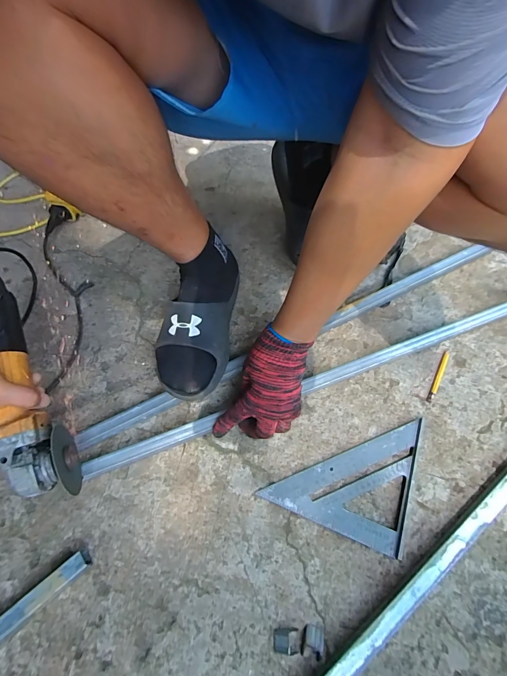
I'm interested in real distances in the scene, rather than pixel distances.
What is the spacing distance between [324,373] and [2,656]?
49.0 cm

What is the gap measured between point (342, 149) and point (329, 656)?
1.626 feet

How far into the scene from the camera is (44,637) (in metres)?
0.363

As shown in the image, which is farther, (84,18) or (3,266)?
(3,266)

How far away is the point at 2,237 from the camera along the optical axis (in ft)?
2.235

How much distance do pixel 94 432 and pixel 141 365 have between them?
0.123m

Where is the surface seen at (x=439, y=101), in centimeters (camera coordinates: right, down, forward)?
(11.2, -14.2, 19.9)

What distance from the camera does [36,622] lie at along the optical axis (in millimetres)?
369

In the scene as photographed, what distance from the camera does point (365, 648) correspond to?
1.110 feet

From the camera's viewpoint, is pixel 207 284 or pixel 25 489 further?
pixel 207 284

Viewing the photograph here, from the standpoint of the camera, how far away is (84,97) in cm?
21.8

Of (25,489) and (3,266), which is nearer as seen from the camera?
(25,489)

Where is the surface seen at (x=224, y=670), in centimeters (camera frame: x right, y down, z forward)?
(-3.0, 34.7, 34.6)

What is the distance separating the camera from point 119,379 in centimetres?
52.3

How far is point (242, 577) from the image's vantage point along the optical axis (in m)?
0.387

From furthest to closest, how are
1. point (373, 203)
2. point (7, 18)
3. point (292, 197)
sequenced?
point (292, 197) → point (373, 203) → point (7, 18)

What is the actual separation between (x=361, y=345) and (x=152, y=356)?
0.342 m

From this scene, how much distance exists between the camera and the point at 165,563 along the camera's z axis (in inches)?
15.64

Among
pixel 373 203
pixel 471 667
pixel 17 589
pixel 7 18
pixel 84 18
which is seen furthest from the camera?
pixel 17 589

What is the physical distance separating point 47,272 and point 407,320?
65.8 cm

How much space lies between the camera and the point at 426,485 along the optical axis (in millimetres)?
430

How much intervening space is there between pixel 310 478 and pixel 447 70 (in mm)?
420

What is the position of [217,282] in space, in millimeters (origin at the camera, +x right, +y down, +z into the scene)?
(-54, -82, 496)
